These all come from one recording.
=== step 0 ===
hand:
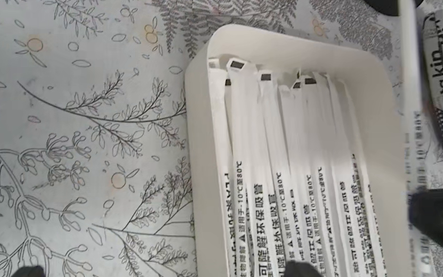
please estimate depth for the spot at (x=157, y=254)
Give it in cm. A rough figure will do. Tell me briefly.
About 21 cm from the camera.
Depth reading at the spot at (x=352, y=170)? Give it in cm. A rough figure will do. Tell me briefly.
Depth: 32 cm.
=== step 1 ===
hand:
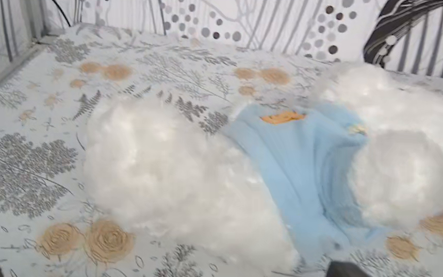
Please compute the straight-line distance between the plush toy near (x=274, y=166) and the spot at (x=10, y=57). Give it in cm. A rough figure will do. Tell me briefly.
Somewhere around 50 cm.
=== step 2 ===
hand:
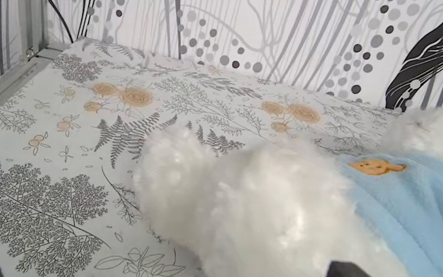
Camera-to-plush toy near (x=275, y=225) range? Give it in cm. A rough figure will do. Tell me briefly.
Its depth is about 14 cm.
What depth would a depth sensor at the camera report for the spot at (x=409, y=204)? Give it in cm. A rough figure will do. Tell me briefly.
Somewhere near 23 cm.
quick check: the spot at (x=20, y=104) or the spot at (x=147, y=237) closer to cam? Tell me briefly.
the spot at (x=147, y=237)
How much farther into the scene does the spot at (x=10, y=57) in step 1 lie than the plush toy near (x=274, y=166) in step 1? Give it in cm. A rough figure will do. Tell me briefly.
by 28 cm
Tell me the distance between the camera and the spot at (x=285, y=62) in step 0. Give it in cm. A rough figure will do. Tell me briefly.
About 28 cm from the camera.
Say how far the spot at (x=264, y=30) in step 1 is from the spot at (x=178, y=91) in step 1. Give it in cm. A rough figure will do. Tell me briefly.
Straight line: 19 cm.
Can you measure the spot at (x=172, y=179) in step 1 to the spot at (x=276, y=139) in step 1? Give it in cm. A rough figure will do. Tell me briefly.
The distance is about 10 cm.
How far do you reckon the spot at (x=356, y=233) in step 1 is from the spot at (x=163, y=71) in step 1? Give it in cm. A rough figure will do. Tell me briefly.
The distance is about 29 cm.
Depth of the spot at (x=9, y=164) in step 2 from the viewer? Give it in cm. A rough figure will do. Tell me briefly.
Approximately 28 cm.
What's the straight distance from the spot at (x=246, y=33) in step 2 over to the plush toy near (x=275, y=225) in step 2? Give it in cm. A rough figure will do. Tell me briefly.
Around 40 cm.
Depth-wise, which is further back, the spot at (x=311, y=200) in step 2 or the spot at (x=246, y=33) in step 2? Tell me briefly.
That would be the spot at (x=246, y=33) in step 2.
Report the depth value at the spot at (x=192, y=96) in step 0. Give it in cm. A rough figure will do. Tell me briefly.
I'd say 23 cm.
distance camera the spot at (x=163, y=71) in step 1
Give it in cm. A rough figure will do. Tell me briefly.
45 cm, roughly.
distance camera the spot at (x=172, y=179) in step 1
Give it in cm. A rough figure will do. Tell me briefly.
I'd say 19 cm.
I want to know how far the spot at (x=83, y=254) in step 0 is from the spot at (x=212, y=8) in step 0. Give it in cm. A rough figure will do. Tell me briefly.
Close to 19 cm.
